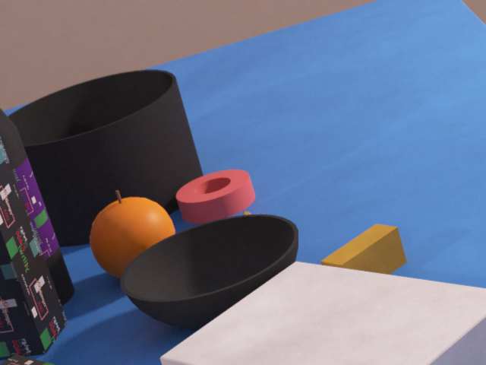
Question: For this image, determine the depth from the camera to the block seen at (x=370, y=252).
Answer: I'd estimate 963 mm.

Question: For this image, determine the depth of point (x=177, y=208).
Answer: I'd estimate 1213 mm.

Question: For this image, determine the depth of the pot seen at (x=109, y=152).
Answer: I'd estimate 1170 mm.

